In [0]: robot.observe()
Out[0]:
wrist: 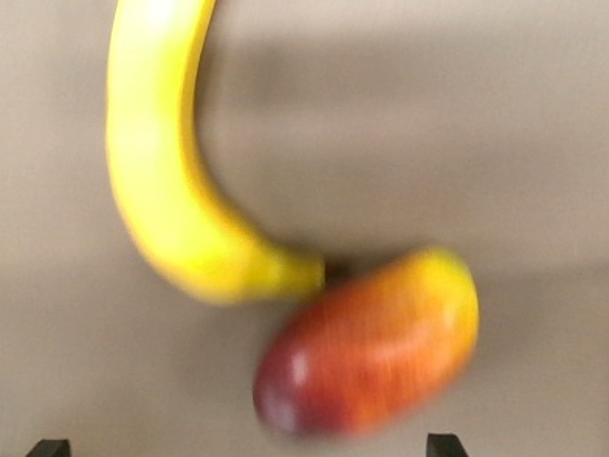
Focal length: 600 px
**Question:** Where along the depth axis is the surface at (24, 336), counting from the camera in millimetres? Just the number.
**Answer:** 321

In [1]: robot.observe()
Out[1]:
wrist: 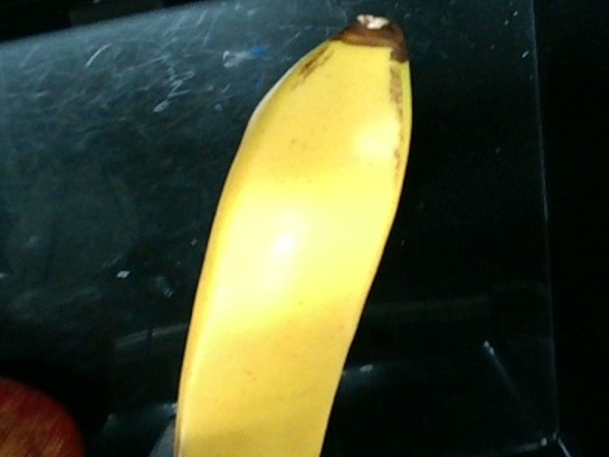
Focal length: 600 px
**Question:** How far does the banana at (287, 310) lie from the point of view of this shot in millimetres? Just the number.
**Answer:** 120

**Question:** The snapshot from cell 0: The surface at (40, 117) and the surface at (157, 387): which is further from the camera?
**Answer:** surface at (157, 387)

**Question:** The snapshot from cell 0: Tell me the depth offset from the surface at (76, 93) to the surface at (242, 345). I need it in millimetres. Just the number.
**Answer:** 50

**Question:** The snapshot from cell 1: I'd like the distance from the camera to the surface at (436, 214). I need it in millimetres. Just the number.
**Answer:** 229

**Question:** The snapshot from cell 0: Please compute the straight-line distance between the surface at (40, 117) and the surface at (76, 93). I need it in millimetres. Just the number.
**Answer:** 21

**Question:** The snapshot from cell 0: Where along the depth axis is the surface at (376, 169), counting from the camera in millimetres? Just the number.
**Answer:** 283

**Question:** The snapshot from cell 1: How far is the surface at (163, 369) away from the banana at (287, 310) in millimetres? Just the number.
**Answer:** 143

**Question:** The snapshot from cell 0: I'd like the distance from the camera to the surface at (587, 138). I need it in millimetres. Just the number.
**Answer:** 277

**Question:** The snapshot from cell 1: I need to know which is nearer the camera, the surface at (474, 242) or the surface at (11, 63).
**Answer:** surface at (11, 63)

